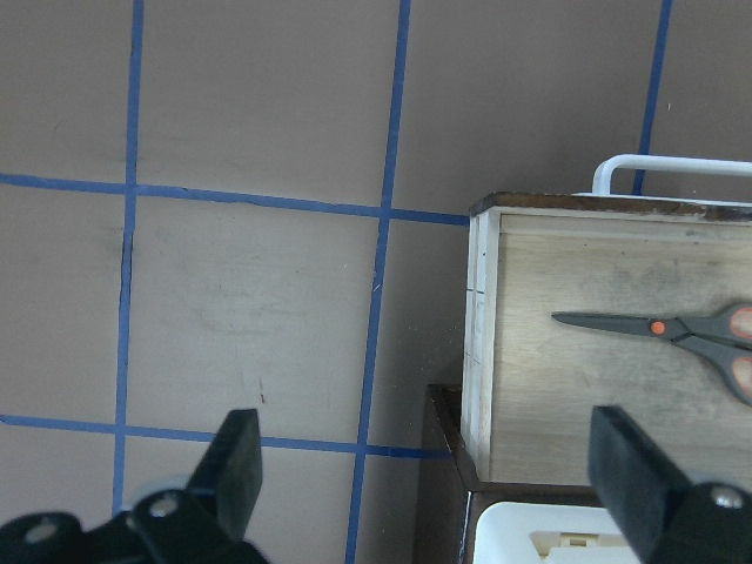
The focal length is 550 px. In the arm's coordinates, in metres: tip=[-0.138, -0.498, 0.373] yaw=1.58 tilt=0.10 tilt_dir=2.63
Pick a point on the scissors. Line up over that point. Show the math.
Scissors: at (722, 337)
Going straight down, the gripper lands at: (386, 276)
Offset right in the image ≈ 0.252 m
Offset up in the image ≈ -0.038 m
Image right, in the arm's axes = (cos(yaw), sin(yaw)) = (cos(1.58), sin(1.58)) = (-0.009, 1.000)
Image up, in the arm's axes = (-sin(yaw), cos(yaw)) = (-1.000, -0.009)
Move = offset right × image right + offset up × image up = 0.252 × (-0.009, 1.000) + (-0.038) × (-1.000, -0.009) = (0.036, 0.252) m
Target = tip + move = (-0.138, -0.498) + (0.036, 0.252) = (-0.102, -0.246) m
Length of the move = √(0.036² + 0.252²) = 0.255 m
Already lined up (within 0.02 m)? 0.255 ≥ 0.02, so no
